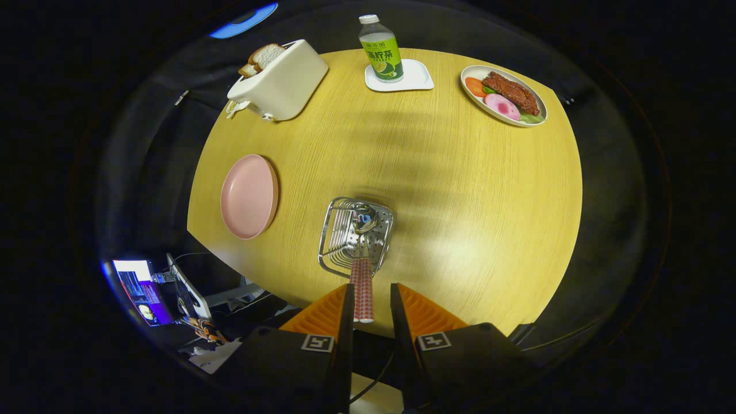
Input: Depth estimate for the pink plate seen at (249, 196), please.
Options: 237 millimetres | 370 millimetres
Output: 370 millimetres
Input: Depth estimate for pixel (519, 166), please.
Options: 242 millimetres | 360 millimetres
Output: 242 millimetres
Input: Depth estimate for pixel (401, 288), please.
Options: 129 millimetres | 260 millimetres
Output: 129 millimetres
